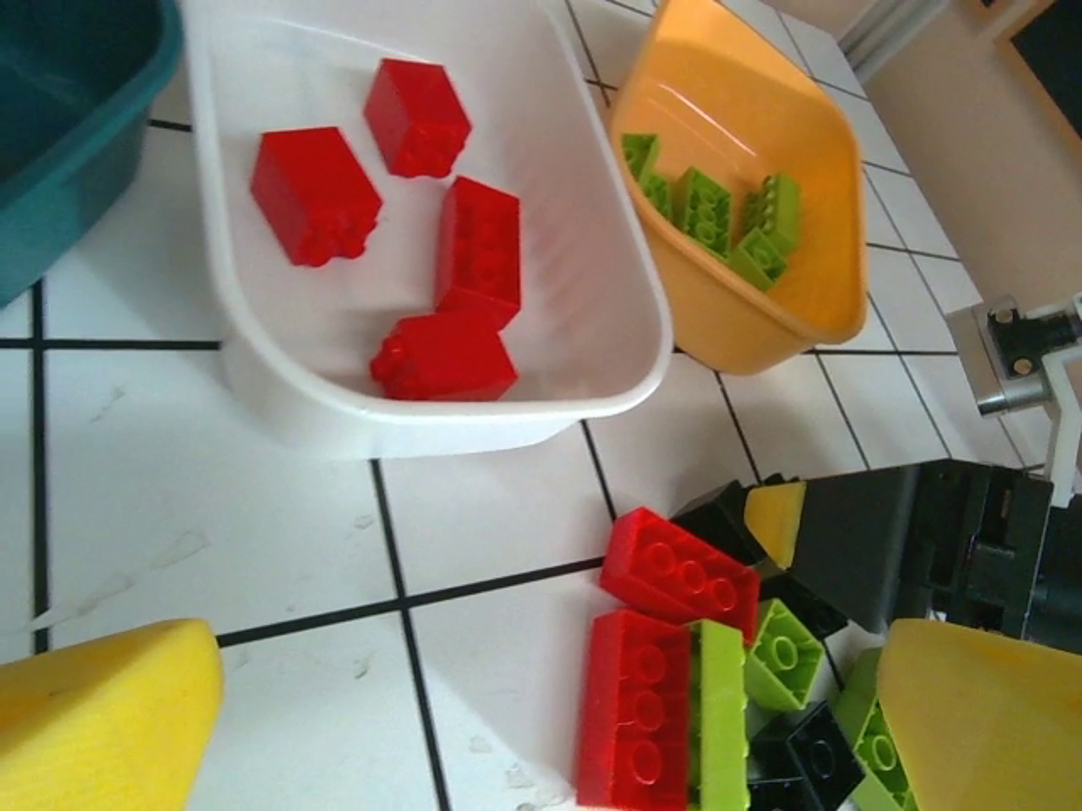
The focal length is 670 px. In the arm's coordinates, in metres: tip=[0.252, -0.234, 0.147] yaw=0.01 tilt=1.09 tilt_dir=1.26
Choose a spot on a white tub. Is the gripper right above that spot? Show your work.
White tub: pixel (273, 63)
Where the gripper would land: (305, 732)
Offset right in the picture ≈ -0.064 m
Offset up in the picture ≈ 0.268 m
Picture right, in the arm's axes = (cos(yaw), sin(yaw)) = (cos(0.01), sin(0.01)) = (1.000, 0.010)
Picture up, in the arm's axes = (-sin(yaw), cos(yaw)) = (-0.010, 1.000)
Move = offset right × picture right + offset up × picture up = -0.064 × (1.000, 0.010) + 0.268 × (-0.010, 1.000) = (-0.067, 0.267) m
Goal = tip + move = (0.252, -0.234) + (-0.067, 0.267) = (0.185, 0.033) m
Distance to move = √((-0.067)² + 0.267²) = 0.275 m
Lined up (within 0.02 m)? 0.275 ≥ 0.02, so no
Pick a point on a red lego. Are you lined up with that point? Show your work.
Red lego: pixel (316, 198)
Where the gripper would land: (305, 732)
Offset right in the picture ≈ -0.035 m
Offset up in the picture ≈ 0.170 m
Picture right, in the arm's axes = (cos(yaw), sin(yaw)) = (cos(0.01), sin(0.01)) = (1.000, 0.010)
Picture up, in the arm's axes = (-sin(yaw), cos(yaw)) = (-0.010, 1.000)
Move = offset right × picture right + offset up × picture up = -0.035 × (1.000, 0.010) + 0.170 × (-0.010, 1.000) = (-0.037, 0.170) m
Goal = tip + move = (0.252, -0.234) + (-0.037, 0.170) = (0.215, -0.064) m
Distance to move = √((-0.037)² + 0.170²) = 0.174 m
Lined up (within 0.02 m)? 0.174 ≥ 0.02, so no
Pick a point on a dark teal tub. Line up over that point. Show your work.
Dark teal tub: pixel (85, 63)
Where the gripper would land: (305, 732)
Offset right in the picture ≈ -0.119 m
Offset up in the picture ≈ 0.206 m
Picture right, in the arm's axes = (cos(yaw), sin(yaw)) = (cos(0.01), sin(0.01)) = (1.000, 0.010)
Picture up, in the arm's axes = (-sin(yaw), cos(yaw)) = (-0.010, 1.000)
Move = offset right × picture right + offset up × picture up = -0.119 × (1.000, 0.010) + 0.206 × (-0.010, 1.000) = (-0.121, 0.205) m
Goal = tip + move = (0.252, -0.234) + (-0.121, 0.205) = (0.131, -0.029) m
Distance to move = √((-0.121)² + 0.205²) = 0.238 m
Lined up to begin with (within 0.02 m)? 0.238 ≥ 0.02, so no
